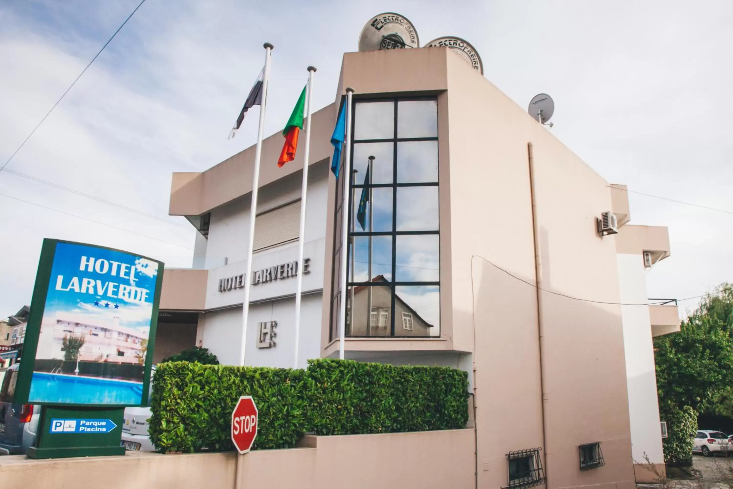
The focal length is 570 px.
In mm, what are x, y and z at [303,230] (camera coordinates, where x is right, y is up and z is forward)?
(-1356, 297, 12375)

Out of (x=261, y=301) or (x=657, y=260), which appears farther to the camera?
(x=657, y=260)

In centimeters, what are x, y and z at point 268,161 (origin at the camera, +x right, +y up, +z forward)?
(-300, 255, 1762)

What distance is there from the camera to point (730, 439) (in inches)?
890

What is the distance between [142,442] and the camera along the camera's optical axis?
942 cm

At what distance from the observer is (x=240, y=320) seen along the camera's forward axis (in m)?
18.0

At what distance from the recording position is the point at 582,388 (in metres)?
15.1

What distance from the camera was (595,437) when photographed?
49.3 feet

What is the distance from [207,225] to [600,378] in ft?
48.4

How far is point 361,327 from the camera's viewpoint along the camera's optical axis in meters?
11.9

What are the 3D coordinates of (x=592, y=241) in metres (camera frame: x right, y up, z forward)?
(6.82, 0.10, 17.31)

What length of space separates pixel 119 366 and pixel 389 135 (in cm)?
802

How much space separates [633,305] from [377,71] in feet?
42.8

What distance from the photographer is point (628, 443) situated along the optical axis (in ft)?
53.9

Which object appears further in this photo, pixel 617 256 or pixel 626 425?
pixel 617 256

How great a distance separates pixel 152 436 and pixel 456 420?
6005 millimetres

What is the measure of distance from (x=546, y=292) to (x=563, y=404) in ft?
9.14

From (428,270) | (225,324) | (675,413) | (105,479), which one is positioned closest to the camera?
(105,479)

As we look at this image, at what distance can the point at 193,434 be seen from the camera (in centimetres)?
743

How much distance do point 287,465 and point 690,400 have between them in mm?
19940

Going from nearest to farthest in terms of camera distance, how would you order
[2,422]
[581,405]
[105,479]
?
[105,479] → [2,422] → [581,405]

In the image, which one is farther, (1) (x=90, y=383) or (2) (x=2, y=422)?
(2) (x=2, y=422)

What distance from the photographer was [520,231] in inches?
560
